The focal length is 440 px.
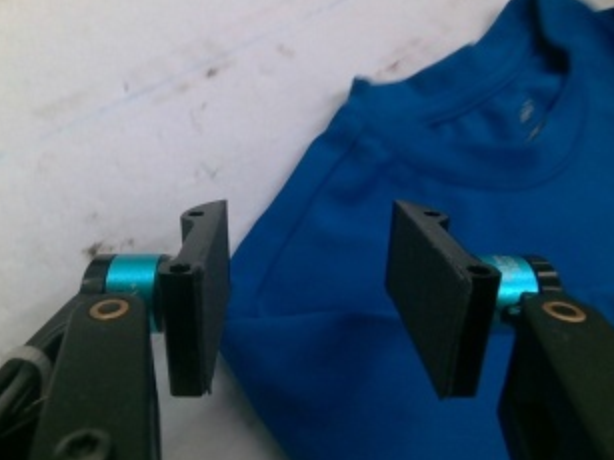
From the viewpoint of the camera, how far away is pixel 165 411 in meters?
0.100

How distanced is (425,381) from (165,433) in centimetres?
6.9

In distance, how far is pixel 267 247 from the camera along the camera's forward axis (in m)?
0.123

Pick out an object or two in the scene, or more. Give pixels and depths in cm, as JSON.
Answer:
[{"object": "blue shirt", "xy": [467, 151], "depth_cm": 16.4}]

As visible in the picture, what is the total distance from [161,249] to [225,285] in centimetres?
3.4

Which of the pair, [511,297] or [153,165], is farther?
[153,165]

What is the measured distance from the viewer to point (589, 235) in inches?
6.57

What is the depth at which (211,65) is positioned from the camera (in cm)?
15.2

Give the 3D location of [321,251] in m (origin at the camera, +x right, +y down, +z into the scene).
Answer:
(0.004, 0.006, 0.129)

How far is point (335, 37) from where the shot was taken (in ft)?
0.584

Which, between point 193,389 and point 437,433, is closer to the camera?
point 193,389

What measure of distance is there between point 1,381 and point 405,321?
0.250 feet

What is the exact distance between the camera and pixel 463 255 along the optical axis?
3.22 inches

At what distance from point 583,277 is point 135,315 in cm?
15.2

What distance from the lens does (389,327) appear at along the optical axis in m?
0.115

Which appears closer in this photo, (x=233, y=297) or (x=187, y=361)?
(x=187, y=361)

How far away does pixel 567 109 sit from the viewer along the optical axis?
0.636 feet

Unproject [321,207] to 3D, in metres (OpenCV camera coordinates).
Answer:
(0.004, -0.007, 0.134)
